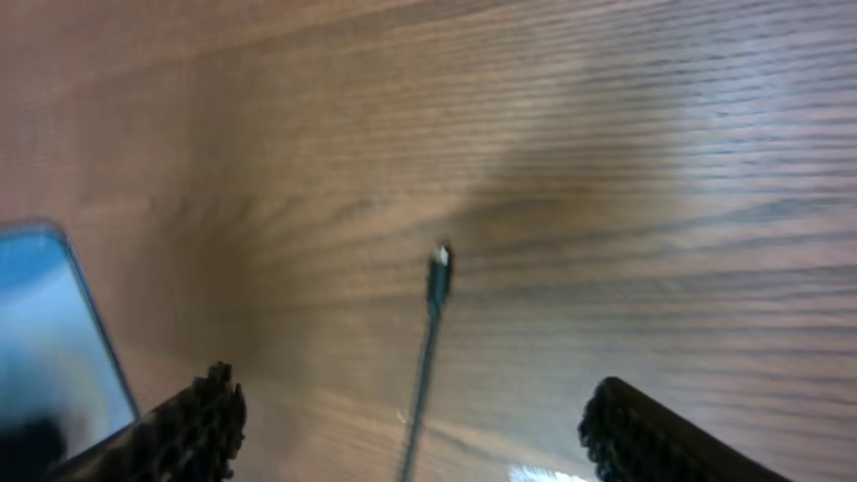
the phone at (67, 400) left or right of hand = Left
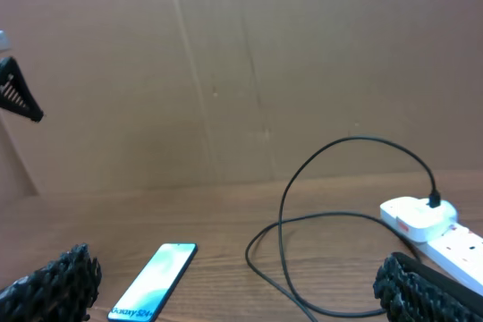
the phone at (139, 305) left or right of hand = Left
